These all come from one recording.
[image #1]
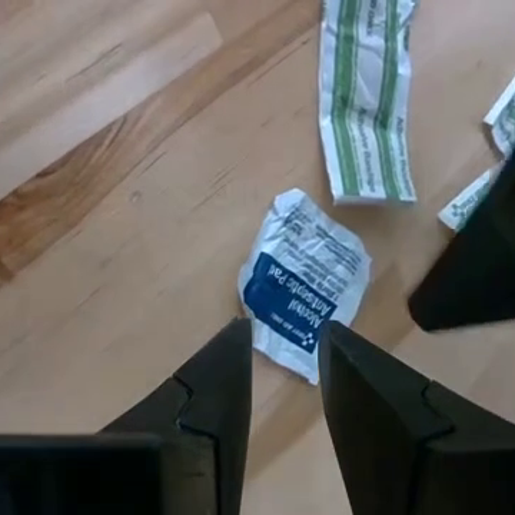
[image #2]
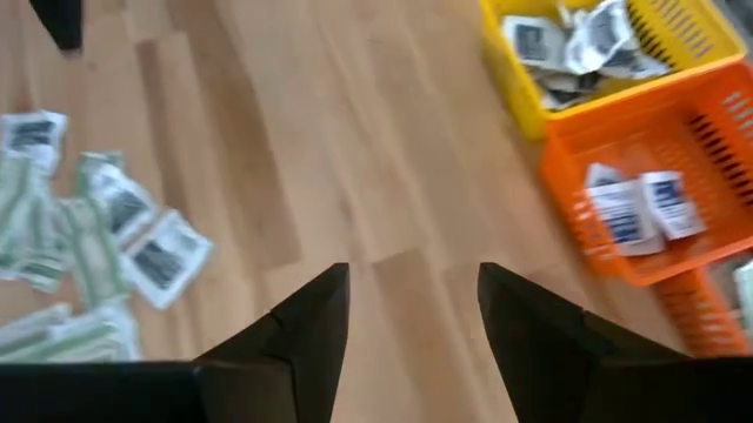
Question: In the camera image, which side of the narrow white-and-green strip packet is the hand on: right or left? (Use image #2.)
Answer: right

